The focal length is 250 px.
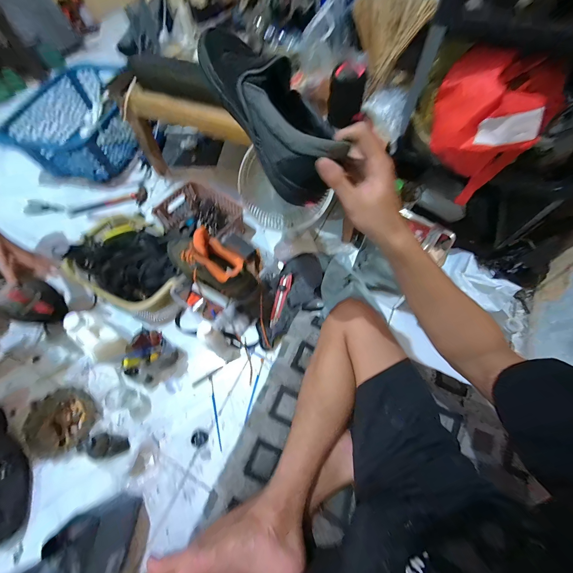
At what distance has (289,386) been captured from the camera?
58.1 cm

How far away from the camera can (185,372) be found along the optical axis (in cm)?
65.8

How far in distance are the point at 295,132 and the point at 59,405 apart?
783 millimetres

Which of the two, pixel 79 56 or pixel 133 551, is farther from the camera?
pixel 79 56

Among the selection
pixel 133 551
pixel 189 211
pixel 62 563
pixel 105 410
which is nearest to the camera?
pixel 62 563

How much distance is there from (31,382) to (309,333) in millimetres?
713

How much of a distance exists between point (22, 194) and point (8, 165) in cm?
16.8

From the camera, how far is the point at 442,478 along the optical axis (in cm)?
40.5

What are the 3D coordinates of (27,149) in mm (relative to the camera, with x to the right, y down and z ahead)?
(-941, -496, 922)

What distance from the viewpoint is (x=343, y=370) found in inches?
20.37

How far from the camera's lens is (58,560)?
1.209 ft

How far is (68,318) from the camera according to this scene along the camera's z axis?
548 mm

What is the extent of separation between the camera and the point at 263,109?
0.292m

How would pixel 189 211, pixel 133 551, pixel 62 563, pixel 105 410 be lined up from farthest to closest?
pixel 189 211 > pixel 105 410 > pixel 133 551 > pixel 62 563

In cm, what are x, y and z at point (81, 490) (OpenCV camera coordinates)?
(-43.9, 43.7, 54.2)

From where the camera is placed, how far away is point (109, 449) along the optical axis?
0.518 metres

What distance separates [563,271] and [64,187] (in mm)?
1641

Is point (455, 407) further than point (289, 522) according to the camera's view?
Yes

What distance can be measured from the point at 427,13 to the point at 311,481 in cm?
91.1

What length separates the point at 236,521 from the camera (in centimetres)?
41.0

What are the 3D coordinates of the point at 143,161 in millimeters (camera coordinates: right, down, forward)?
(-556, -488, 989)

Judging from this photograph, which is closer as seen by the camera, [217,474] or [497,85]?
[497,85]

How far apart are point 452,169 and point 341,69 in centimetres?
31.9
